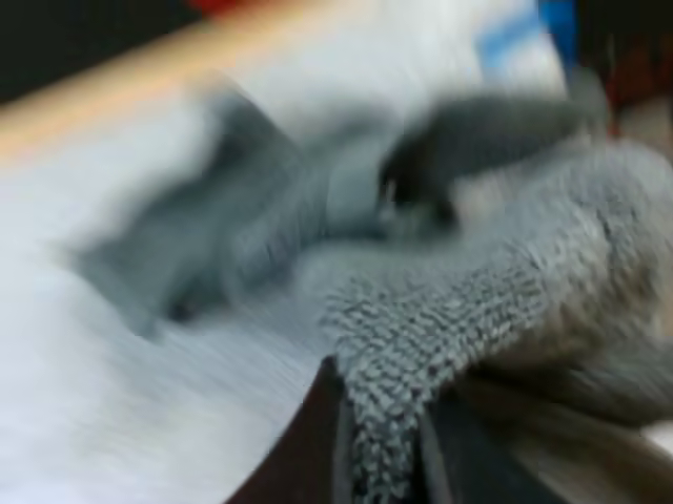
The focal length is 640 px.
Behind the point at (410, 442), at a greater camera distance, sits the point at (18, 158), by 340 millimetres.
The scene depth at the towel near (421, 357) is 100 millimetres.
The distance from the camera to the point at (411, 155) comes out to 322 millimetres.
